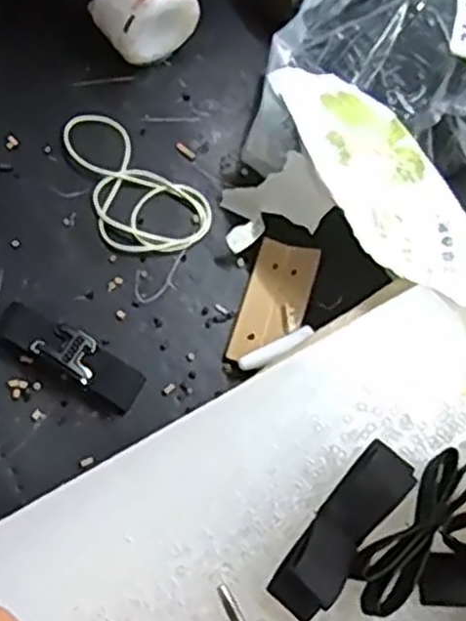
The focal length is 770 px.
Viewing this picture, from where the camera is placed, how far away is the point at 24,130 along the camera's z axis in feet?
1.168

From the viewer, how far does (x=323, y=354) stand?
0.298m

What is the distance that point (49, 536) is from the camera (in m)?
0.259

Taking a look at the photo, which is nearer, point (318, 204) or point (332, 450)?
point (332, 450)

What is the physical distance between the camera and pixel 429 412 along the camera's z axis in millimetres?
299

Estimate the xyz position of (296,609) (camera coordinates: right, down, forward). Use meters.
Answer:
(0.020, 0.098, 0.261)

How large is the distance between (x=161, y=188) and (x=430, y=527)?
0.187 m

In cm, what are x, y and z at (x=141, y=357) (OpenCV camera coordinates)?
(-4.0, 2.0, 33.2)

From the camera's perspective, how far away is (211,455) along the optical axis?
0.278 meters

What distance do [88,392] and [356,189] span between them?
0.460ft

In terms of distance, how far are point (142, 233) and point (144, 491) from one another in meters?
0.127

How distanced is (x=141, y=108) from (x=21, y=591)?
229mm

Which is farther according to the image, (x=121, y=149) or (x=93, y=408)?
(x=121, y=149)

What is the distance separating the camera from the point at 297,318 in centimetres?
34.7

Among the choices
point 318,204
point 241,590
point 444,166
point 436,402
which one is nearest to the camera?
point 241,590

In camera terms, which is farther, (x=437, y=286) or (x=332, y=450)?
(x=437, y=286)

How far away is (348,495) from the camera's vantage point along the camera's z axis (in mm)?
275

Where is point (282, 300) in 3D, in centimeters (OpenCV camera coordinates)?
(2.2, -0.5, 35.0)

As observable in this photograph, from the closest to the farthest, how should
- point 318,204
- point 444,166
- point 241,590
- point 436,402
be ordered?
point 241,590 → point 436,402 → point 318,204 → point 444,166

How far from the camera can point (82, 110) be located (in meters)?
0.364

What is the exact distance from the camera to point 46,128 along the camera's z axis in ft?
1.177

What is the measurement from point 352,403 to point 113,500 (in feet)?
0.312

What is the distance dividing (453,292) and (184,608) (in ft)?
0.522
